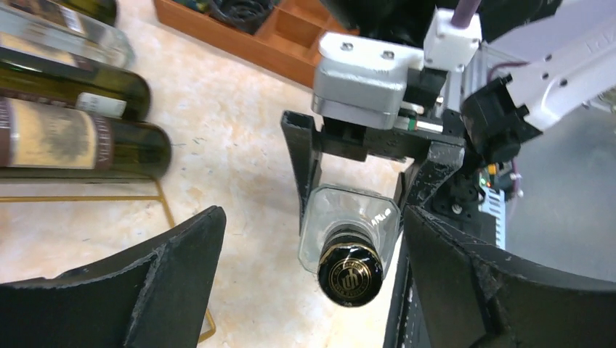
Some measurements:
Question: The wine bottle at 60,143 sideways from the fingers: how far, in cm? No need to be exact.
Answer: 22cm to the left

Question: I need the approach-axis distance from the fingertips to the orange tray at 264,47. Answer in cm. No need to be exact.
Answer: about 37cm

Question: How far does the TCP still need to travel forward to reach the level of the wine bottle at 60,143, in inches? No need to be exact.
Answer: about 5in

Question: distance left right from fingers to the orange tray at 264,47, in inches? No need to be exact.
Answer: 3in to the left

